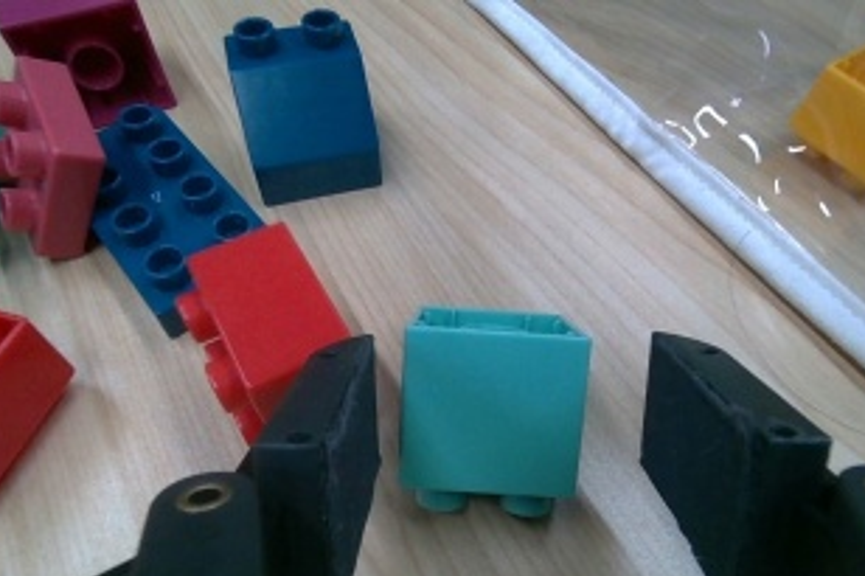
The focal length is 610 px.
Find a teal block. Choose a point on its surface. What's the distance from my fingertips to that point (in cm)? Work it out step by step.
Where the fingertips would meet: pixel (510, 373), depth ≈ 11.2 cm
Teal block: pixel (495, 372), depth ≈ 8.7 cm
Forward = object depth − fingertip depth = 8.7 − 11.2 = -2.5 cm
Right of the fingertips ≈ -0.4 cm
Down from the fingertips ≈ -0.2 cm
Total distance = √(forward² + right² + down²) = √((-2.5)² + (-0.4)² + (-0.2)²) = 2.5 cm
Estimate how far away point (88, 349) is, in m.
0.13
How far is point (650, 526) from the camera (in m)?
0.12
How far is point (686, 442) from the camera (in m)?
0.08
